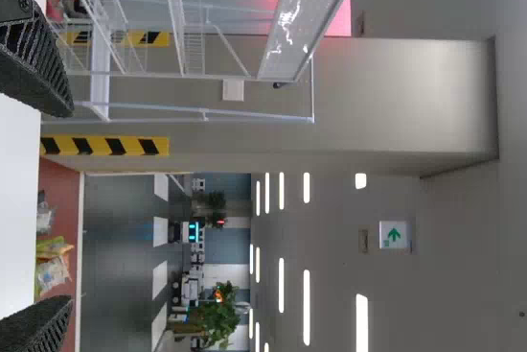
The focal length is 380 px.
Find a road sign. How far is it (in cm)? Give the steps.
Position in the image: (394, 232)
Endpoints: (379, 234), (409, 234)
Span in pixels = 409 - 379 = 30 px
Physical span ≈ 24.3 cm
Distance = focal length × physical span / span in pixels = 380 × 24.3 / 30 = 307.8 cm
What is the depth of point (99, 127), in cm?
211.3
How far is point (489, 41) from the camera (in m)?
2.168
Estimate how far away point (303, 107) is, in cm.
213.4
